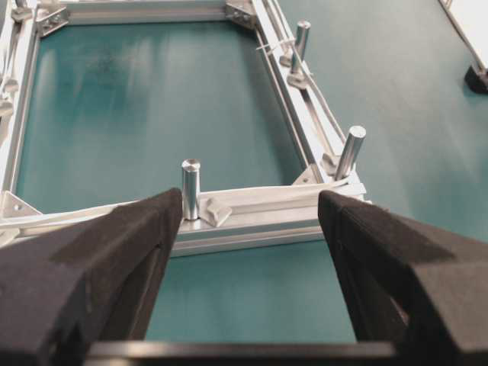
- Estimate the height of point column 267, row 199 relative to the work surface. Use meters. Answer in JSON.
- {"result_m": 0.032}
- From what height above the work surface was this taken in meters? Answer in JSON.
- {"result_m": 0.309}
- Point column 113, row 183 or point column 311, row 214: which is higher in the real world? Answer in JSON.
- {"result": "point column 311, row 214"}
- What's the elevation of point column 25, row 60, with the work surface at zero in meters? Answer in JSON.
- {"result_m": 0.024}
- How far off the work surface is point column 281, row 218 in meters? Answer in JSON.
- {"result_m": 0.027}
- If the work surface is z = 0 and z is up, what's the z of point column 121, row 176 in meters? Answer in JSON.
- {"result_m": 0.000}
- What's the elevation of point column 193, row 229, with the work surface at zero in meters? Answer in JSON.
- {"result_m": 0.030}
